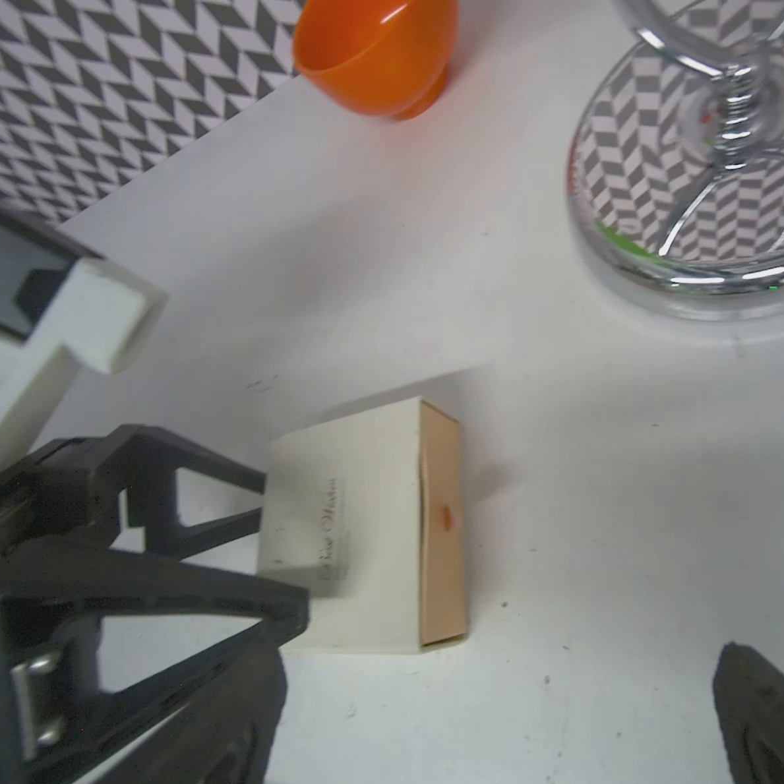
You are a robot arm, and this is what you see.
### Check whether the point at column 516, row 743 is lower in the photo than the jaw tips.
yes

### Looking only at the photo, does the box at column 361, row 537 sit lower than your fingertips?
no

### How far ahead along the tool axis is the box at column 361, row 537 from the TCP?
around 2.8 inches

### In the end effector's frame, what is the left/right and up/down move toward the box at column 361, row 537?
1.7 inches left / 1.3 inches down

